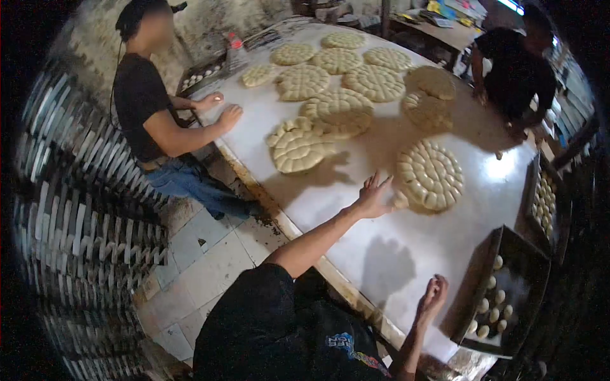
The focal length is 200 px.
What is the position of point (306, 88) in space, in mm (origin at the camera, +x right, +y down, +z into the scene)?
(-17, -473, 778)

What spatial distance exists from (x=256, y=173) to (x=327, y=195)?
1.426 feet

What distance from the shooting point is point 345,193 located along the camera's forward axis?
24.07 inches

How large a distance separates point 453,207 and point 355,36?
1.139 metres

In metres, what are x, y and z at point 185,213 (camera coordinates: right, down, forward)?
(-1.292, 0.190, 1.730)

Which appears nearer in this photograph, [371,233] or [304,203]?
[371,233]

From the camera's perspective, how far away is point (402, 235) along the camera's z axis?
51.4 centimetres

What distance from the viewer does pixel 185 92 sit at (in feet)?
3.658

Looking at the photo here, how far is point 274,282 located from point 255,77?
985 millimetres

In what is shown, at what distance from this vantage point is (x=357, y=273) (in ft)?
1.689

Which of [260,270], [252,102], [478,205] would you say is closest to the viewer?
[260,270]

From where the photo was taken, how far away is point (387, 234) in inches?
20.56

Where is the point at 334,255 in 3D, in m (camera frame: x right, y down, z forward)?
(0.070, 0.172, 0.532)

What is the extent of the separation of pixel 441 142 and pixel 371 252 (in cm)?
46.8

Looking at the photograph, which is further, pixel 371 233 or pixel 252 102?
pixel 252 102

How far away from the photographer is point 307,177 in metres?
0.644

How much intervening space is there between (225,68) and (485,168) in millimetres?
1523

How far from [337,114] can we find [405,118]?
260 millimetres

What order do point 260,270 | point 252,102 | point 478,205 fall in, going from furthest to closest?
point 252,102, point 478,205, point 260,270

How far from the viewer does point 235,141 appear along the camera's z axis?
2.974ft

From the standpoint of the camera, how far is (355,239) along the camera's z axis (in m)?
0.535

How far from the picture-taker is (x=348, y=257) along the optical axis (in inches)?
20.78
